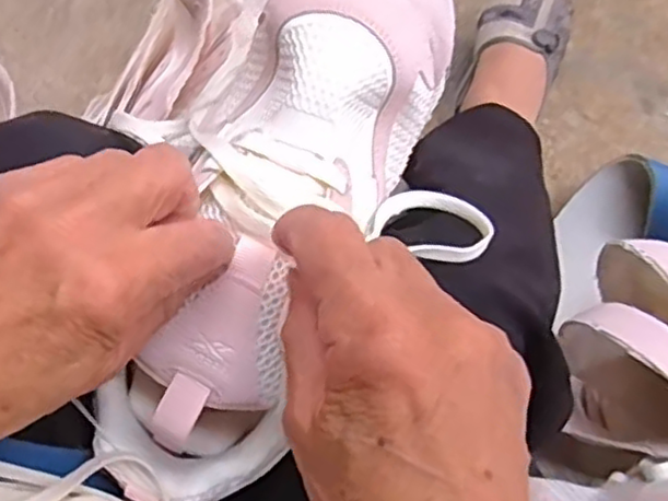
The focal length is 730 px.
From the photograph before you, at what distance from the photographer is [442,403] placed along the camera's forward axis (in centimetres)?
20.1

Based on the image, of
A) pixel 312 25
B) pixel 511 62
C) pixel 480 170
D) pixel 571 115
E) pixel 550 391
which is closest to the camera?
pixel 312 25

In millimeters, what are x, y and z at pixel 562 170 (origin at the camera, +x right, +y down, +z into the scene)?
(230, -82, 757)

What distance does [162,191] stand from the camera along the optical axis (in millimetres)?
234

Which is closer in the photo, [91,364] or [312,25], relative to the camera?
[91,364]

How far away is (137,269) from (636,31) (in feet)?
2.375

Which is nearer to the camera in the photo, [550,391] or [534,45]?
[550,391]

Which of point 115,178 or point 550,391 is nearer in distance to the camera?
point 115,178

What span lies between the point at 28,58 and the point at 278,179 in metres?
0.587

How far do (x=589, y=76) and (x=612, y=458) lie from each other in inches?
16.62

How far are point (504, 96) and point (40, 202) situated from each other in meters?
0.521

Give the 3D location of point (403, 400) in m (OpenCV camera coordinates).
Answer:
(0.018, 0.040, 0.199)

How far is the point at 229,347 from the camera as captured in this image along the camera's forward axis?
278mm

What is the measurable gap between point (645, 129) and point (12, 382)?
0.714 meters

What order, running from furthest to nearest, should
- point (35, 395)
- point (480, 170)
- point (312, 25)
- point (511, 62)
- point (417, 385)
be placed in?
point (511, 62)
point (480, 170)
point (312, 25)
point (35, 395)
point (417, 385)

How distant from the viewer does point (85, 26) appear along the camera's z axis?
76.2cm

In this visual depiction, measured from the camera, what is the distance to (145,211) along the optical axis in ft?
0.768

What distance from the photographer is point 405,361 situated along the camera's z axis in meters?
0.197

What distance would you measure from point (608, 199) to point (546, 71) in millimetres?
134

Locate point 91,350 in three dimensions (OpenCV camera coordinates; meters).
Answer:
(-0.076, 0.031, 0.224)

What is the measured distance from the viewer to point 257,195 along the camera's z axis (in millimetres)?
282

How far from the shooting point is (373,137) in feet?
1.033

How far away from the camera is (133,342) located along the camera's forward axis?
247 mm
